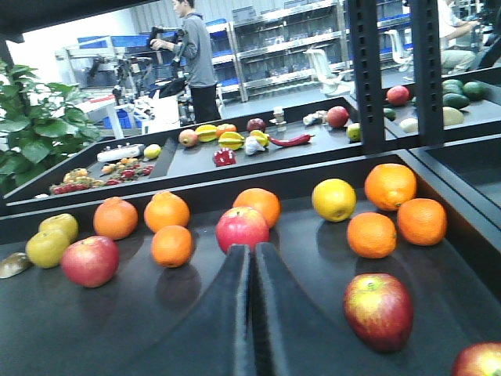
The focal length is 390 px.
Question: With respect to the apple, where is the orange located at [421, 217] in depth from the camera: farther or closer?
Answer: Farther.

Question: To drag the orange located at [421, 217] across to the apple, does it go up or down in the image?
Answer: Down.

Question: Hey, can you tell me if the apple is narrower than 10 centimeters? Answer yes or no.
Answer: Yes.

